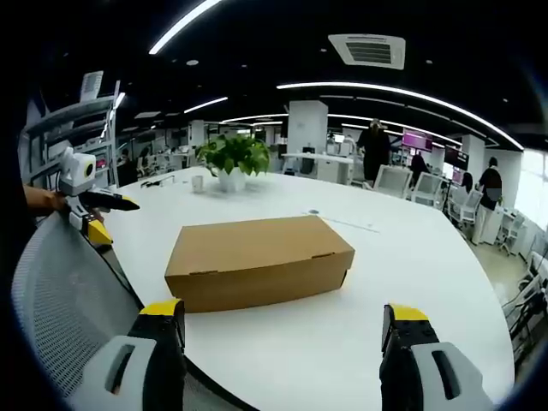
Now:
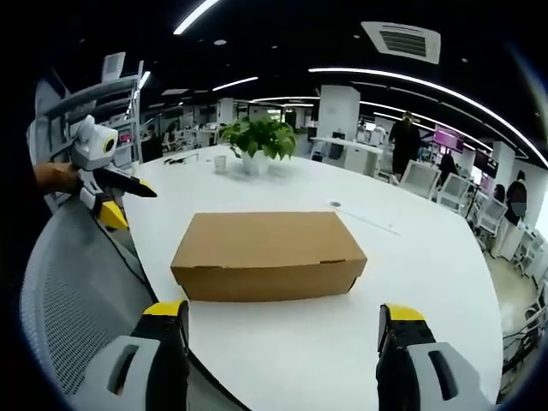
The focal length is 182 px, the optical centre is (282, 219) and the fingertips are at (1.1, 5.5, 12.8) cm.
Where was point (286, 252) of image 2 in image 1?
[277, 252]
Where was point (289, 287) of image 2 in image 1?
[283, 287]
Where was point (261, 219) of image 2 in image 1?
[248, 226]
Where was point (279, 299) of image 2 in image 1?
[273, 301]
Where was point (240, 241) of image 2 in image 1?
[231, 246]
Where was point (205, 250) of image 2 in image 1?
[197, 258]
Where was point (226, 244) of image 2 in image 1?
[218, 251]
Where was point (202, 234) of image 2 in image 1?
[192, 244]
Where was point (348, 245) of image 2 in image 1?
[334, 240]
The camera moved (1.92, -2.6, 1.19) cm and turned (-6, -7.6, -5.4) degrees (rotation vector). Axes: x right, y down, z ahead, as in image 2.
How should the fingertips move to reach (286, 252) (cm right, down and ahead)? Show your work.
Same point in image 1: (277, 252)
Lens distortion: small
Without the rotation = (277, 252) rotated by (6, 7.6, 5.4) degrees = (299, 233)
Shift in y = 233 − 252 = -19 px
Pixels from centre = 233 − 219 = 14 px
Depth = (focal length × move down − pixels from centre × move ahead) / shift = (182 × (-2.6) − 14 × 1.19) / (-19) = (-473.2 − 16.66) / (-19) = -489.86 / (-19) = 25.8 cm
Right of the camera = (x − centre x) × depth / focal length = (286 − 282) × 25.8 / 182 = 0.6 cm
Down from the camera = (y − centre y) × depth / focal length = (252 − 219) × 25.8 / 182 = 4.7 cm
From the fingertips = (right, down, depth) − fingertips = (0.6, 4.7, 25.8) − (1.1, 5.5, 12.8) = (-0.5, -0.8, 13.0) cm
Is that point where the fingertips would close? no
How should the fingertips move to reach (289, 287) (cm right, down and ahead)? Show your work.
Same point in image 1: (283, 287)
Lens distortion: small
Without the rotation = (283, 287) rotated by (6, 7.6, 5.4) degrees = (301, 267)
Shift in y = 267 − 287 = -20 px
Pixels from centre = 267 − 219 = 48 px
Depth = (focal length × move down − pixels from centre × move ahead) / shift = (182 × (-2.6) − 48 × 1.19) / (-20) = (-473.2 − 57.12) / (-20) = -530.32 / (-20) = 26.5 cm
Right of the camera ≈ 1.2 cm
Down from the camera ≈ 10.4 cm
From the fingertips = (right, down, depth) − fingertips = (1.2, 10.4, 26.5) − (1.1, 5.5, 12.8) = (0.1, 4.9, 13.7) cm
Is that point where the fingertips would close? no
